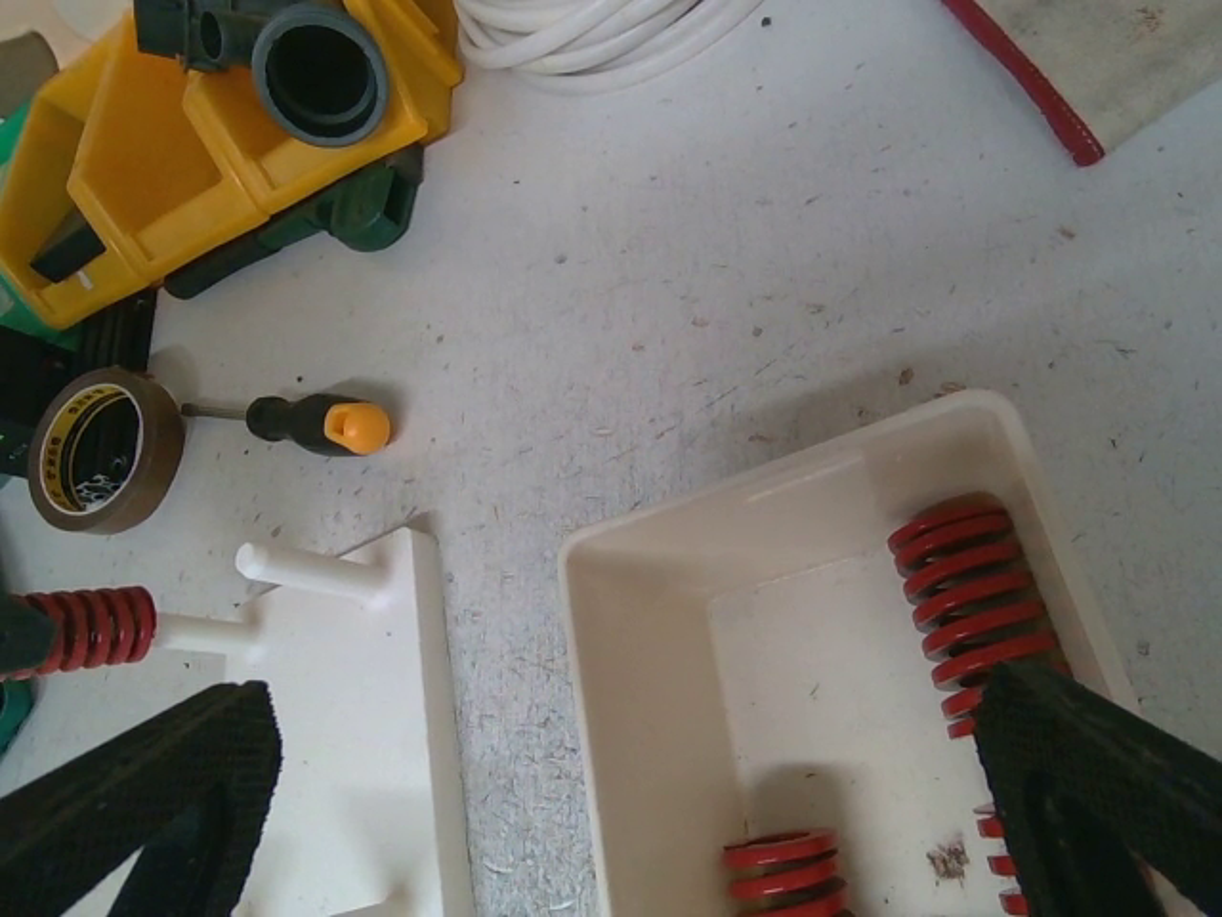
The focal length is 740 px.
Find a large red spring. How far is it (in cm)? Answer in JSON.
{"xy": [787, 870], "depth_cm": 17.9}
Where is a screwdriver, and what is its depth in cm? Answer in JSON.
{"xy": [329, 425], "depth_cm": 32.1}
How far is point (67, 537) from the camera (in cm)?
47.5
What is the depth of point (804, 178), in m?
0.265
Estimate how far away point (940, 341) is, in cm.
22.2
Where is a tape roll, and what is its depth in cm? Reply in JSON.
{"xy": [107, 440], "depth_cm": 45.0}
